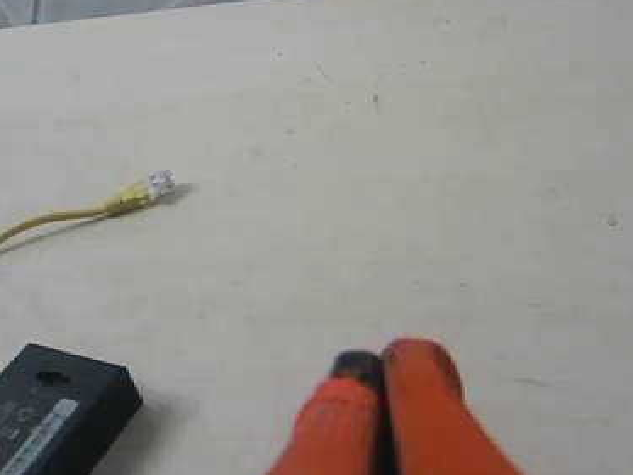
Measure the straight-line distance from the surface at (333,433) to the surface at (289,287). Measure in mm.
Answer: 316 mm
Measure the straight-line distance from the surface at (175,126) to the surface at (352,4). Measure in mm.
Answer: 194 mm
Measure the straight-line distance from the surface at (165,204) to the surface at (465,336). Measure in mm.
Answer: 207 mm
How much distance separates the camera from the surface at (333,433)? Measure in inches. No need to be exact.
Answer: 4 in
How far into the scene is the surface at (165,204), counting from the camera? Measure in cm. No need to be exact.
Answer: 49 cm
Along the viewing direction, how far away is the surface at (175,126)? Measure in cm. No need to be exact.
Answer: 56 cm
